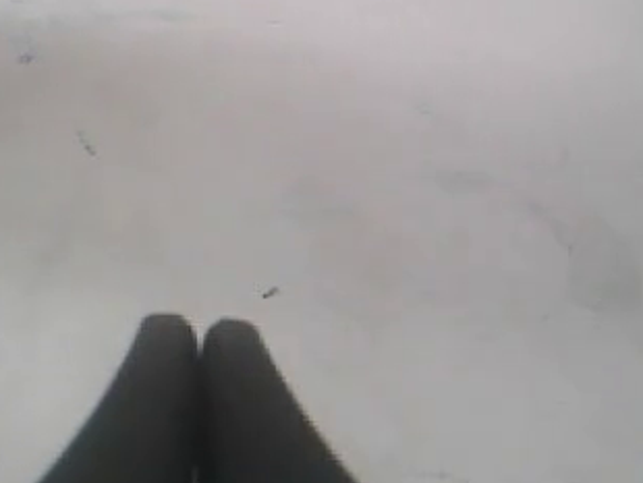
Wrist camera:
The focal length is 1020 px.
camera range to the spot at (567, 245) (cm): 38.9
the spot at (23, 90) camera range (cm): 41.6
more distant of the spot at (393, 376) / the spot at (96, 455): spot at (393, 376)
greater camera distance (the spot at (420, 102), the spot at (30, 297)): spot at (420, 102)
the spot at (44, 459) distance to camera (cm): 28.8
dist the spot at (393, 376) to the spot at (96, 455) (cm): 24.7
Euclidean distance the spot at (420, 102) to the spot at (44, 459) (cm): 23.3
